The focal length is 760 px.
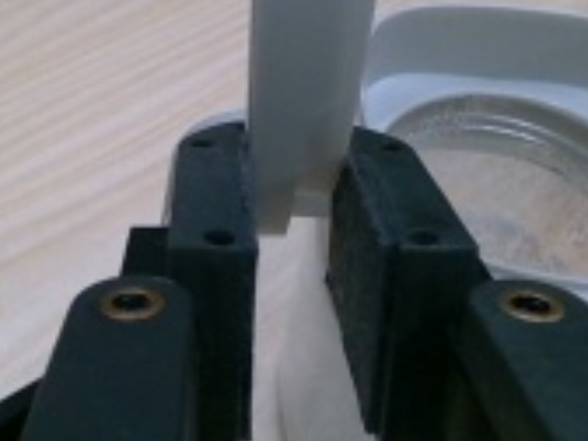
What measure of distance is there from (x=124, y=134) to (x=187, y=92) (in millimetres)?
33

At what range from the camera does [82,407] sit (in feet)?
0.20

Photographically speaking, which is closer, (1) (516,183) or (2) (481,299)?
(2) (481,299)

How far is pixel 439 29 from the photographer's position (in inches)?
6.13

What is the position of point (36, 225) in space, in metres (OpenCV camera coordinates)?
(-0.081, 0.002, 0.234)

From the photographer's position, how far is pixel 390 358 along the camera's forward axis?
0.08 metres

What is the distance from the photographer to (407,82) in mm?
162

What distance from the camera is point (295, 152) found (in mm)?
102

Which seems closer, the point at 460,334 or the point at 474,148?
the point at 460,334

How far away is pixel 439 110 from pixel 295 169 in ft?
0.20

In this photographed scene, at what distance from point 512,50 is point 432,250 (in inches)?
3.48

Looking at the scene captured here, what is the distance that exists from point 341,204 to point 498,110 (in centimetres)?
6.4

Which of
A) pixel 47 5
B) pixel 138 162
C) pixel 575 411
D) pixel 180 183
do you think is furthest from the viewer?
pixel 47 5

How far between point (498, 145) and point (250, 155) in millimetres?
70

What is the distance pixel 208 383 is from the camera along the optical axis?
0.08m

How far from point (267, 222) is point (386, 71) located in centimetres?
6.5

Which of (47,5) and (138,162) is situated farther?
(47,5)

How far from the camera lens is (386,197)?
0.298 ft

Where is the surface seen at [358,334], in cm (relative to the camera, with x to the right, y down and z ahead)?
(0.7, 1.3, 9.1)

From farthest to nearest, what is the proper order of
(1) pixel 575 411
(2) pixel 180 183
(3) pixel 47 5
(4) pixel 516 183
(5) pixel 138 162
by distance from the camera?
1. (3) pixel 47 5
2. (5) pixel 138 162
3. (4) pixel 516 183
4. (2) pixel 180 183
5. (1) pixel 575 411

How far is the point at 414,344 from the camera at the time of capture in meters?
0.08

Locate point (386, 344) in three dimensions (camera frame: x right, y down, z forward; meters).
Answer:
(0.010, 0.013, 0.084)

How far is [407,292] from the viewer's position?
0.08 metres
